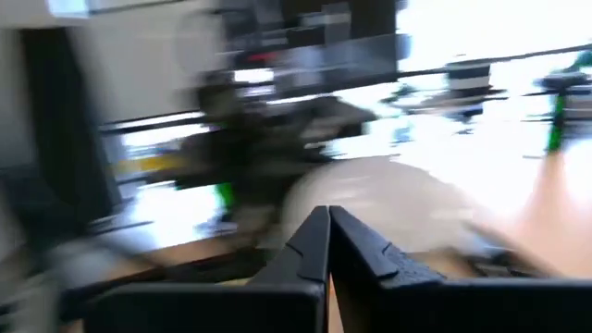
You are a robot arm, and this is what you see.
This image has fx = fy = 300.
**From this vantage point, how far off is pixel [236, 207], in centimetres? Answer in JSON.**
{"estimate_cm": 24.5}

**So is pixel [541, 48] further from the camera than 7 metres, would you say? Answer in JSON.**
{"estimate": false}

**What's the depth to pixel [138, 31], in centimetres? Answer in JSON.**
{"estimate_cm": 240.1}

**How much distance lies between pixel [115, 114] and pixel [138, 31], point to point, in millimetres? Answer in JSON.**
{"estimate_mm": 723}

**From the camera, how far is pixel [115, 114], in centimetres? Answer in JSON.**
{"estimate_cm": 257.9}

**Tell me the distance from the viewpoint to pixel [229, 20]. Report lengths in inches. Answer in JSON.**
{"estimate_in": 39.8}

